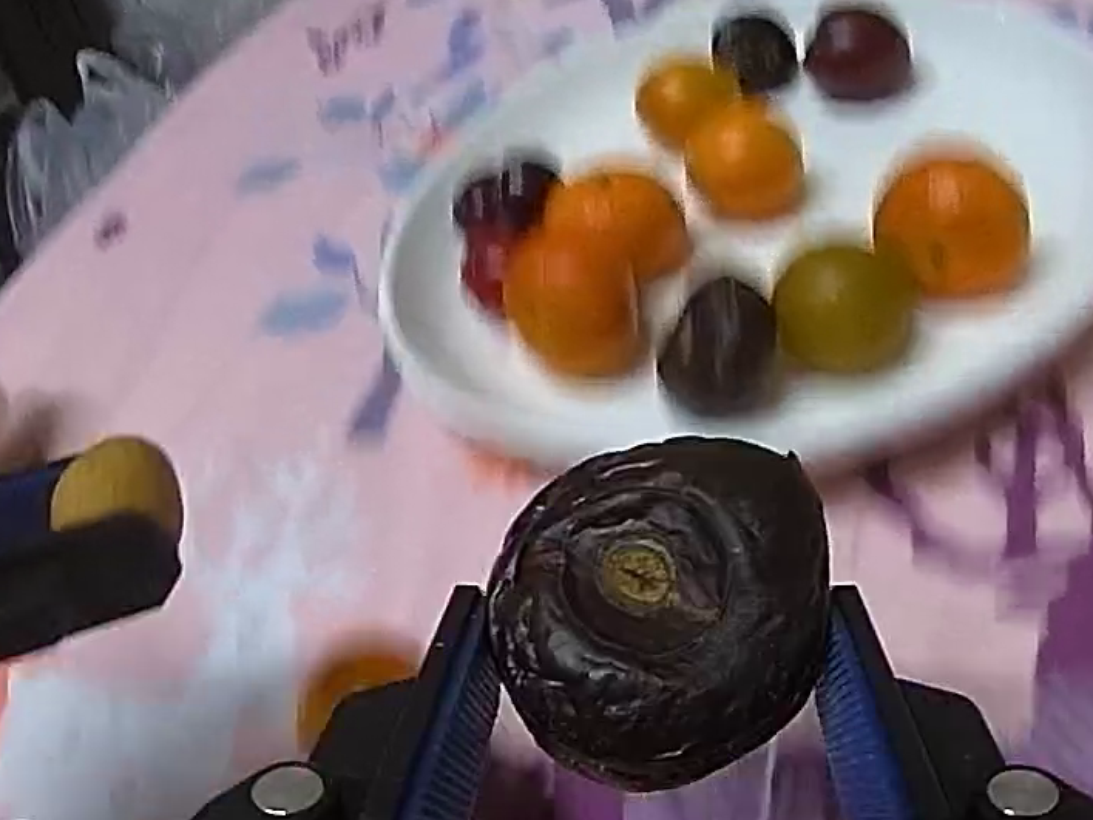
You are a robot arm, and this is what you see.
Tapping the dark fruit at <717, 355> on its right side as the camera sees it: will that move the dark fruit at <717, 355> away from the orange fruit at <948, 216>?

yes

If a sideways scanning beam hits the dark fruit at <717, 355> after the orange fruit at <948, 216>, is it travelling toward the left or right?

left

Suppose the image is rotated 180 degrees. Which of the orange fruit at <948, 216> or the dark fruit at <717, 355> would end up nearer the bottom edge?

the orange fruit

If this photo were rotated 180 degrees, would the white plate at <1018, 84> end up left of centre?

yes

